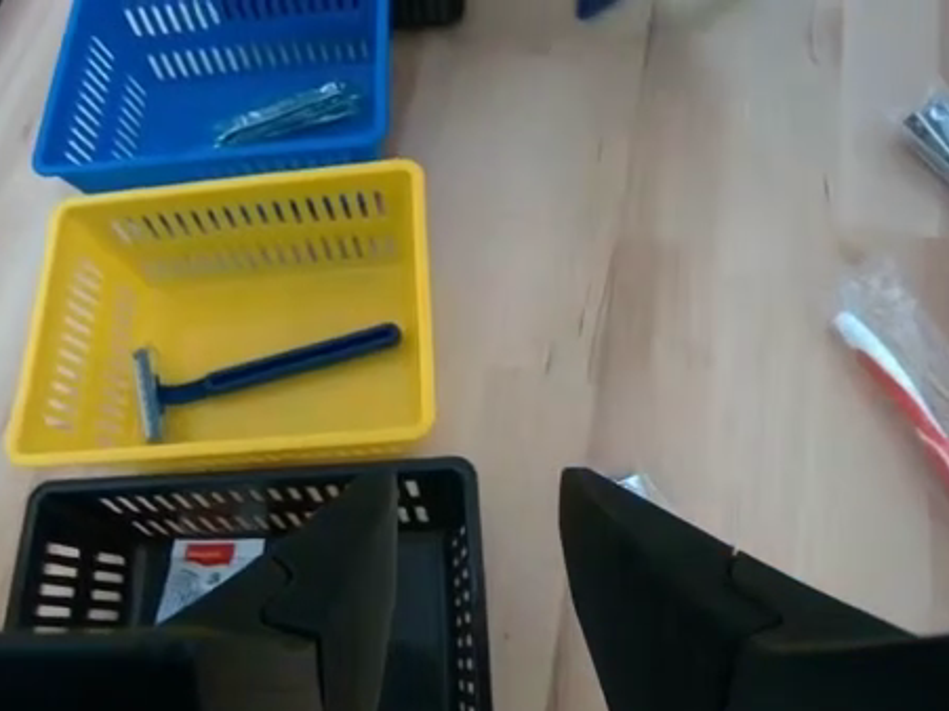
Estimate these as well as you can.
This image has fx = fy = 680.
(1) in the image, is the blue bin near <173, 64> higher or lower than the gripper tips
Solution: Higher.
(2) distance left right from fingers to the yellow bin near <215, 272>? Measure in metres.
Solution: Left by 0.105 m.
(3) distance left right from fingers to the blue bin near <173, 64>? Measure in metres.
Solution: Left by 0.142 m.
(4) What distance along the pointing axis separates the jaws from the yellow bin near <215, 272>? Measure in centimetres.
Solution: 21.5 cm.
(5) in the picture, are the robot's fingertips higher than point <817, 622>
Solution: Yes.
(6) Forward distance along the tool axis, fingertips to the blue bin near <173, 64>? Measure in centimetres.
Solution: 29.9 cm.
